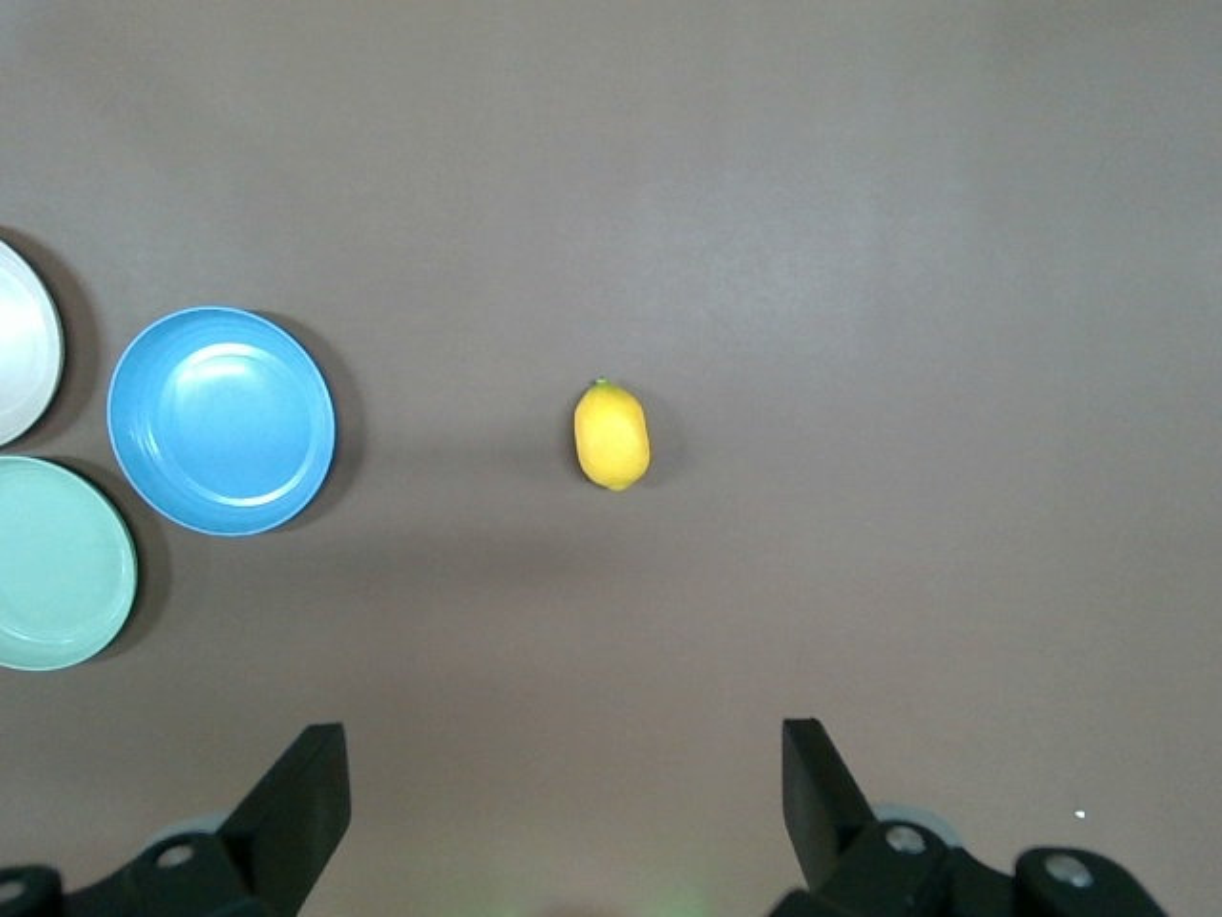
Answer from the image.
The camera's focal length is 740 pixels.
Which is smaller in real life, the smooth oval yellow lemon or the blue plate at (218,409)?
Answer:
The smooth oval yellow lemon
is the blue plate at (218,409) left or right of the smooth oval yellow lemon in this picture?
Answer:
Left
